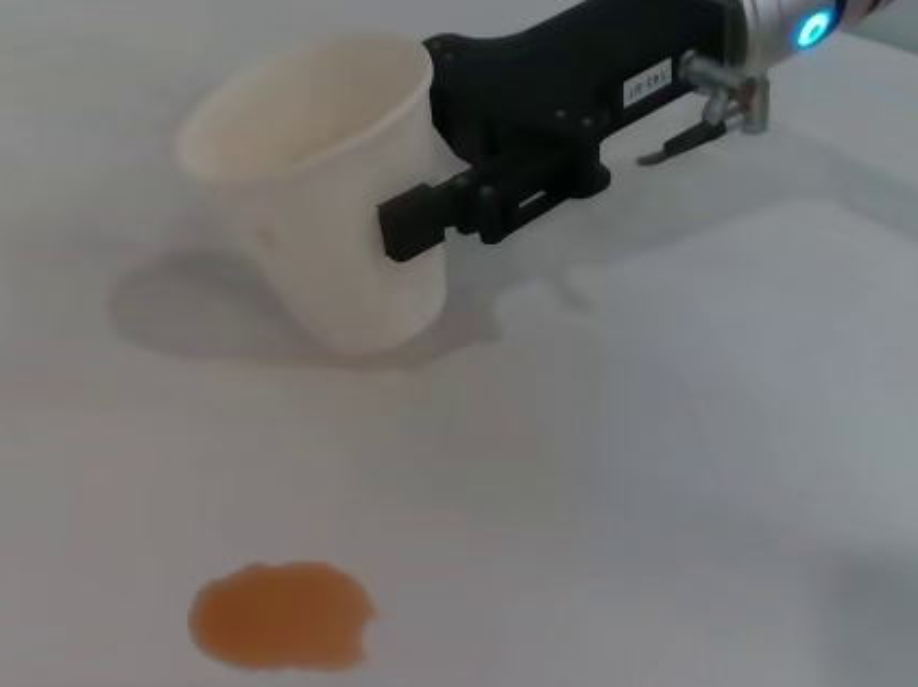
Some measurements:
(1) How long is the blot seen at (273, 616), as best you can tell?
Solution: 1.9 inches, roughly.
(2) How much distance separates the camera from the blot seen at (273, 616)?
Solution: That's 13.7 inches.
